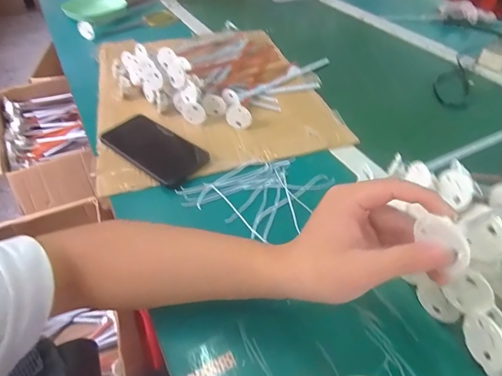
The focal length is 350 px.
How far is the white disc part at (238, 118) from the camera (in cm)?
54.2
